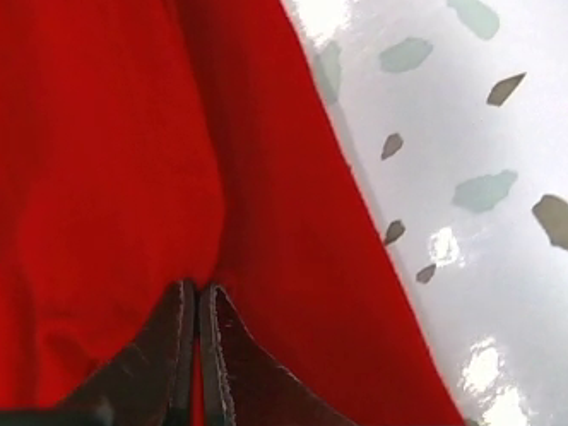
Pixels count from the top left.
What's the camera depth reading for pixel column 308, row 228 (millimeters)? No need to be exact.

154

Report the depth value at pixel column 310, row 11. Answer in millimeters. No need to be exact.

157

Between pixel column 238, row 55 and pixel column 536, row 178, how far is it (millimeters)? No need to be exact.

71

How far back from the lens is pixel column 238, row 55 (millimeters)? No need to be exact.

153

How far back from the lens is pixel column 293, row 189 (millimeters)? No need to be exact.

154

